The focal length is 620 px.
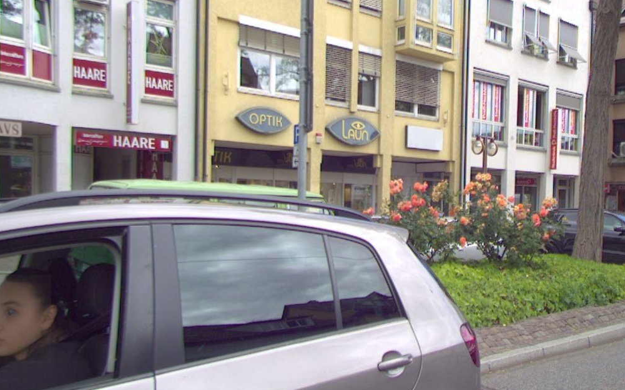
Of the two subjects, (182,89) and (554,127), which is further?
(554,127)

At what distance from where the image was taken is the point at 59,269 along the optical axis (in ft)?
7.03

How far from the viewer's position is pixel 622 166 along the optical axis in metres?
32.8

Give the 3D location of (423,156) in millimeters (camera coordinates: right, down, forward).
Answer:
(4510, -1503, 24870)

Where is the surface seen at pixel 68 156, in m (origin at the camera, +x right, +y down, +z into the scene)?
(-6.07, -0.90, 16.40)

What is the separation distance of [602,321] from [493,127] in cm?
1987

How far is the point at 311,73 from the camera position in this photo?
5663mm

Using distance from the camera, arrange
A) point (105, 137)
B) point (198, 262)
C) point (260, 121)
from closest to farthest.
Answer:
point (198, 262) → point (105, 137) → point (260, 121)

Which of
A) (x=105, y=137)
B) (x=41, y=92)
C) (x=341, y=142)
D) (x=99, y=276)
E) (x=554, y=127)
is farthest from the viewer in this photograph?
(x=554, y=127)

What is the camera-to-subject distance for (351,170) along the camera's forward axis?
2496 cm

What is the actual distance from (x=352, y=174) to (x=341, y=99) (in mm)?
4163

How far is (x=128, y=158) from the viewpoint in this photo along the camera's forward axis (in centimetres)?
2194

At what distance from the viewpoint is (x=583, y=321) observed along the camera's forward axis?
7.60 meters

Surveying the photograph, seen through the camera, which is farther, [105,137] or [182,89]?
[182,89]

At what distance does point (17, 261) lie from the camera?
1.83 m

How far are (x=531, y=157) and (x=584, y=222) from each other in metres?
17.9

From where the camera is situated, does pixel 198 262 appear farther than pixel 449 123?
No

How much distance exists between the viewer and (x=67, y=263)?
84.2 inches

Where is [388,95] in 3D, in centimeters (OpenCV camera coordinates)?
(283, -350, 2269)

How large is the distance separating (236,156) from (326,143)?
3.17 m

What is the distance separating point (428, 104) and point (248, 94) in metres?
8.30

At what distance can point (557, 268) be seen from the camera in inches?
355

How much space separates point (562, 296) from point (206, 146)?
1245 cm
